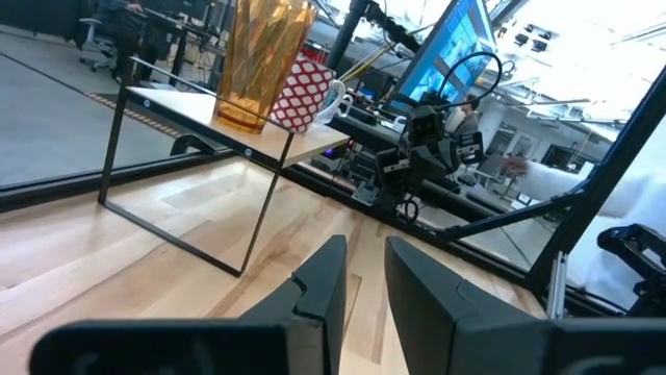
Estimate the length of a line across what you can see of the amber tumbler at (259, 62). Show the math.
Physical span ≈ 7.2 cm
Edges: (226, 55), (289, 69)
Span in the image = √((289 - 226)² + (69 - 55)²) = 65 px
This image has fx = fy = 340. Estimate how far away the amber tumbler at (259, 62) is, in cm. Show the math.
Distance from the camera = focal length · physical span / span in the image = 340 · 7.2 / 65 = 37.7 cm
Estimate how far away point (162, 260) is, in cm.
39.0
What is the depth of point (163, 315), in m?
0.323
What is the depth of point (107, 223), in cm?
40.7
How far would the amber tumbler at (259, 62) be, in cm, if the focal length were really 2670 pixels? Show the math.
Distance from the camera = focal length · physical span / span in the image = 2670 · 7.2 / 65 = 295.8 cm
